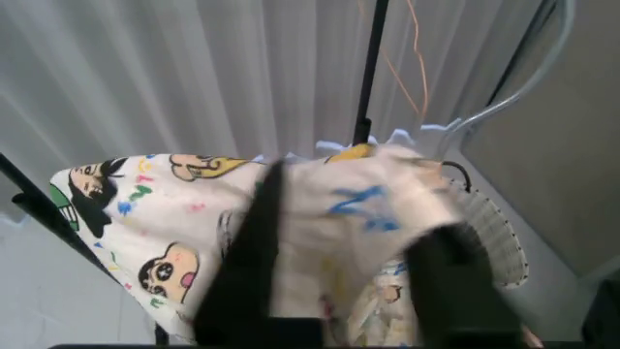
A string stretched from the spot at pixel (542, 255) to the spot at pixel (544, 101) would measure 64 cm.
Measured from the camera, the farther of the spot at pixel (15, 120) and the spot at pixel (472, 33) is the spot at pixel (472, 33).
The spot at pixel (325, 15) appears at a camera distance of 111 cm.
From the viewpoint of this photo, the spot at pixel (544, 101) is 125 cm away.
